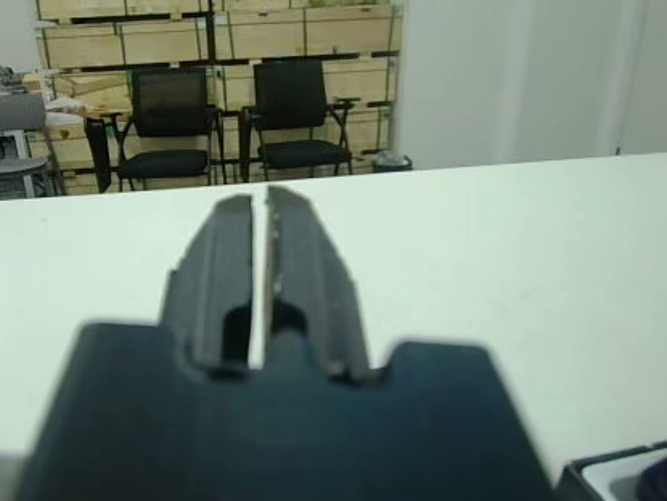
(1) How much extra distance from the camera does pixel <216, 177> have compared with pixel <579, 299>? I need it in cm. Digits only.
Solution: 245.2
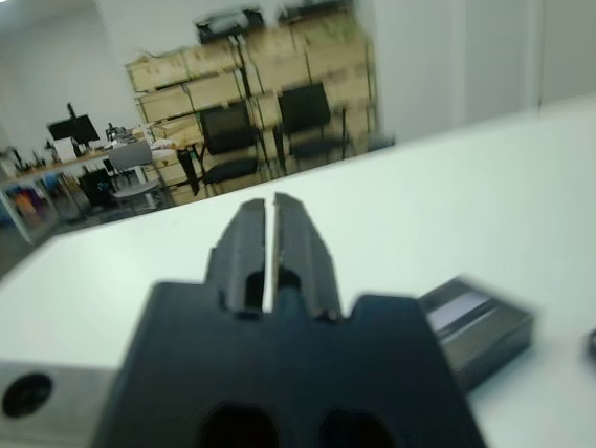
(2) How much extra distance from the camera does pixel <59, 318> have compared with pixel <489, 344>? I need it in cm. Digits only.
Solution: 13.7
